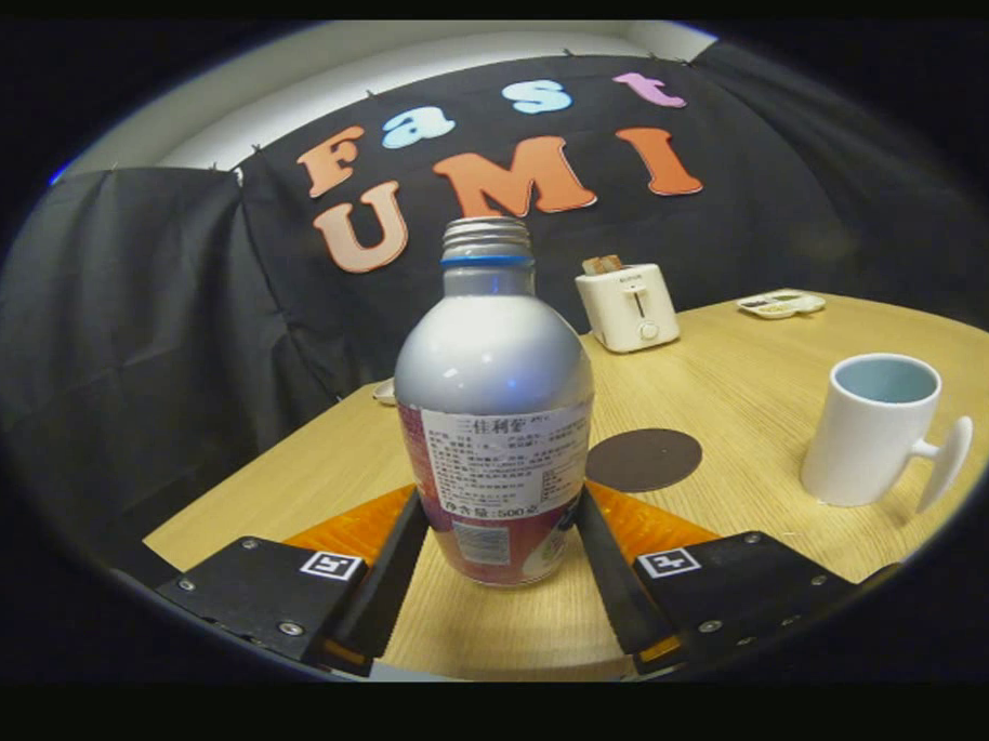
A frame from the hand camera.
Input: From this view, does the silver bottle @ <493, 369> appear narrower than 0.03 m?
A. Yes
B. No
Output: B
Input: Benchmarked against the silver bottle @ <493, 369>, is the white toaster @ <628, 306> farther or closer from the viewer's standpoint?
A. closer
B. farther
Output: B
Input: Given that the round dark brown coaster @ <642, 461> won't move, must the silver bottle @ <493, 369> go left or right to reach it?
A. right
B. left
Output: A
